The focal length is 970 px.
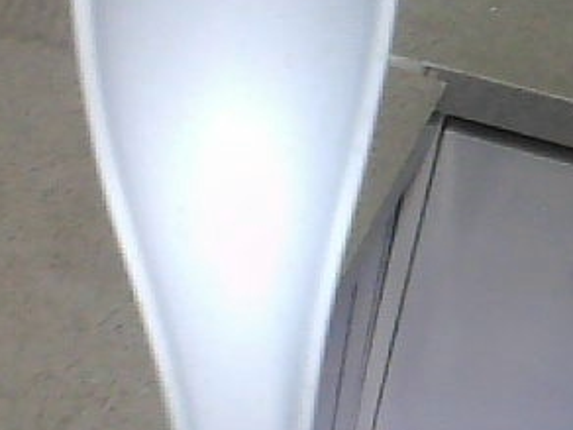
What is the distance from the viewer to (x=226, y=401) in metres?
0.099

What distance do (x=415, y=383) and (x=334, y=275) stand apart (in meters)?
0.896

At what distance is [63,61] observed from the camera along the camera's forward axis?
0.712 m

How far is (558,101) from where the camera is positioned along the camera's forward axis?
71.1cm

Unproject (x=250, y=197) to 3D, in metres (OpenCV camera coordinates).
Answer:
(-0.004, -0.002, 0.104)

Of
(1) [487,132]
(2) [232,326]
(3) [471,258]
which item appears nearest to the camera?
(2) [232,326]

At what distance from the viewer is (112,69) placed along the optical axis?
10.3 centimetres

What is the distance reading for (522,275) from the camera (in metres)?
0.835

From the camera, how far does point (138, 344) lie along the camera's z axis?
0.529 m

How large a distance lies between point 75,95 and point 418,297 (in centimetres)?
38.5

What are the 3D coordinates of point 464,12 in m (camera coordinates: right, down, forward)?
(0.140, -0.159, 0.783)

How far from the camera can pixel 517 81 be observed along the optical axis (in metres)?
0.721

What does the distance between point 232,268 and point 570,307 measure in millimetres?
780

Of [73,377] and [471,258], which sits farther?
[471,258]

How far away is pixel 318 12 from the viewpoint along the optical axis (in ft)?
0.348

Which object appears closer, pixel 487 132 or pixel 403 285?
pixel 487 132

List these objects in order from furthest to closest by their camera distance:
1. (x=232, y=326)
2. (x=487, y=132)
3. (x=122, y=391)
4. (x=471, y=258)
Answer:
1. (x=471, y=258)
2. (x=487, y=132)
3. (x=122, y=391)
4. (x=232, y=326)

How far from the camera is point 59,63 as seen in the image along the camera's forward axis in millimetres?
717

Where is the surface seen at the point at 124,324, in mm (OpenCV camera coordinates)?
(-91, 62, 539)

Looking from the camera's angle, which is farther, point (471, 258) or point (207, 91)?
point (471, 258)

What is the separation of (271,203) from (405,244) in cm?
76.8
